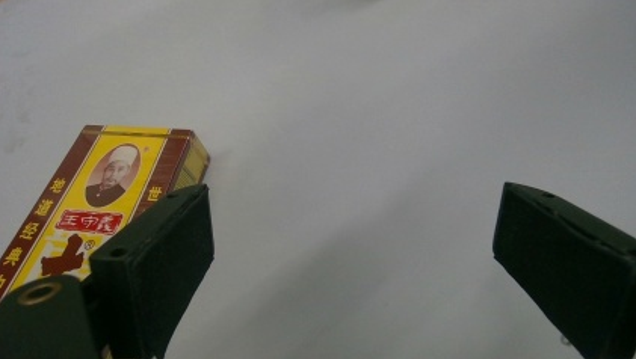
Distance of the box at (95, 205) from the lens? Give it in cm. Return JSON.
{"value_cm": 14}

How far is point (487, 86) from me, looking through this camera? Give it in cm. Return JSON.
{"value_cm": 18}

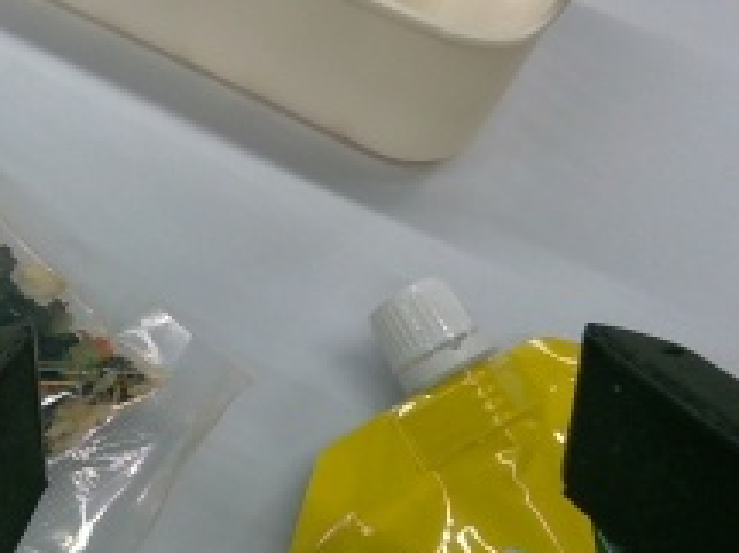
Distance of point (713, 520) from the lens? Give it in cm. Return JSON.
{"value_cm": 8}

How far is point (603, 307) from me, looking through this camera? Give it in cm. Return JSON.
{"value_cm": 21}

